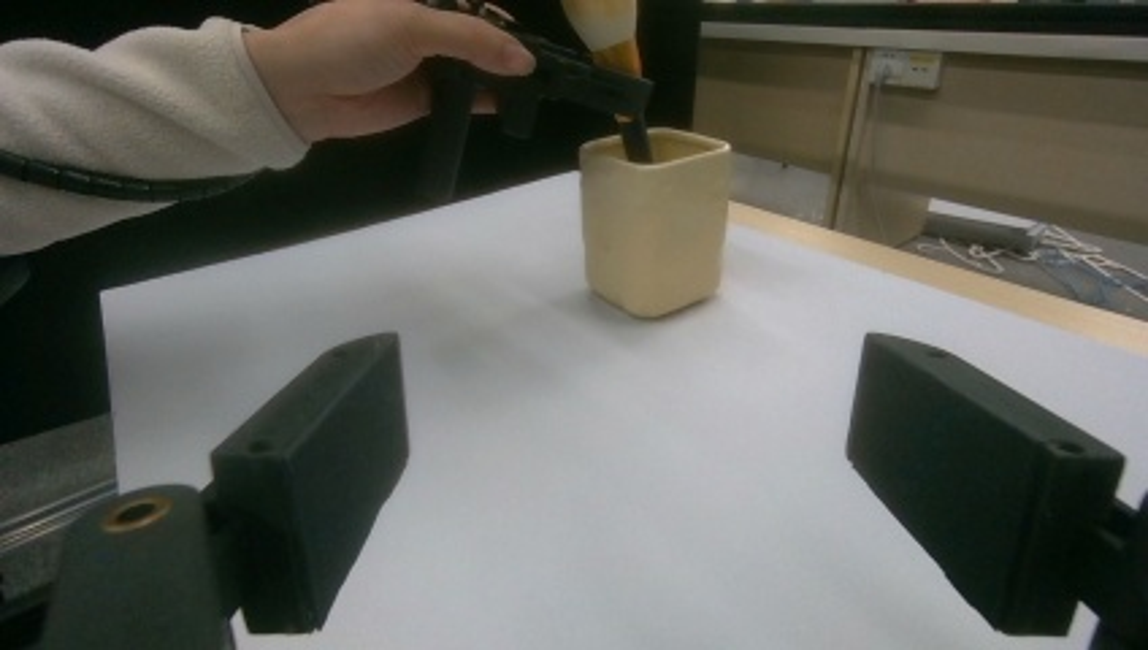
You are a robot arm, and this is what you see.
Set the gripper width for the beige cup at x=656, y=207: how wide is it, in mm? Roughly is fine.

Approximately 95 millimetres

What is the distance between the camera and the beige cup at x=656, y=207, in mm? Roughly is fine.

Approximately 365 millimetres

